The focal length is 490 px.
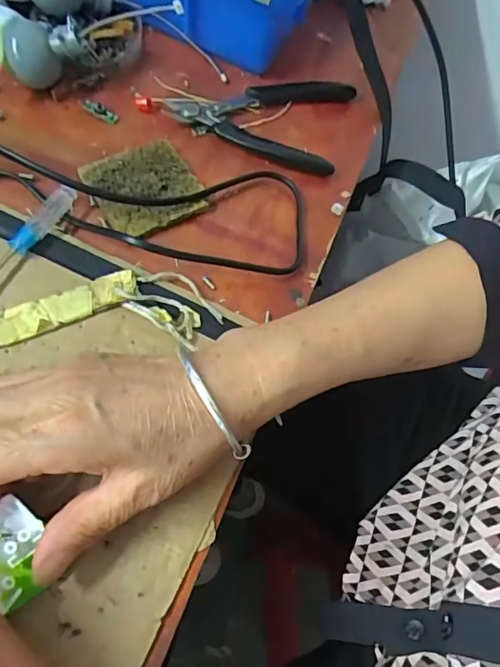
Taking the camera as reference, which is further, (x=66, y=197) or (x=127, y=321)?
(x=66, y=197)

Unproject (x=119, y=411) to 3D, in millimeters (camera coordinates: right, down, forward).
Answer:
(-53, 33, 206)

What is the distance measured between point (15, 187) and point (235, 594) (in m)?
0.78

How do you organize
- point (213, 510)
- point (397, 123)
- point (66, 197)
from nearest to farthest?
point (213, 510) → point (66, 197) → point (397, 123)

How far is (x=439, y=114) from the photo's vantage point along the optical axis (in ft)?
1.88

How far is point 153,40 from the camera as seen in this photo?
1.306 feet

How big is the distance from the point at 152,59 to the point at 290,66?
0.11 m

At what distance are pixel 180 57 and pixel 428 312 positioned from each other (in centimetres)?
27.9

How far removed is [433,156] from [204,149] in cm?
35.8

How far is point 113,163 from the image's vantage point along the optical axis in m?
0.34

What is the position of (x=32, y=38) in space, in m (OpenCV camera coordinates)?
(-0.136, -0.186, 0.351)

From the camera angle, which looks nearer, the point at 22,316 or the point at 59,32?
the point at 22,316

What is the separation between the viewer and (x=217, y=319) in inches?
11.71

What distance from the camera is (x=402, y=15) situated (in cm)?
49.3

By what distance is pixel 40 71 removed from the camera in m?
0.35

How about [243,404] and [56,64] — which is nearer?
[243,404]

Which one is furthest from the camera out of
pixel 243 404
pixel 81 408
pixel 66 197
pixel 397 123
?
pixel 397 123

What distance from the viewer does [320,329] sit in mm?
253

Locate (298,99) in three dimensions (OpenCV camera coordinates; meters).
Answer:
(0.039, -0.180, 0.402)

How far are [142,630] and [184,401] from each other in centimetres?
11.0

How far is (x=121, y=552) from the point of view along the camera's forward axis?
23.5cm

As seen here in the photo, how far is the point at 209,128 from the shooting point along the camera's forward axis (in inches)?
14.54

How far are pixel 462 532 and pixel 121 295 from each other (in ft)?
0.77
